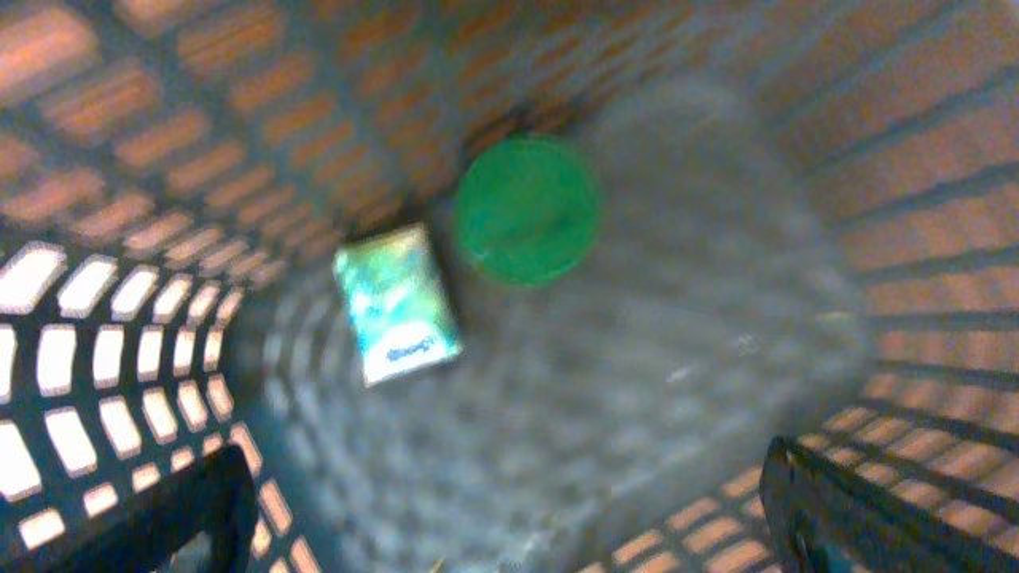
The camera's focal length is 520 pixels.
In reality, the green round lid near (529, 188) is 6.6 centimeters wide.
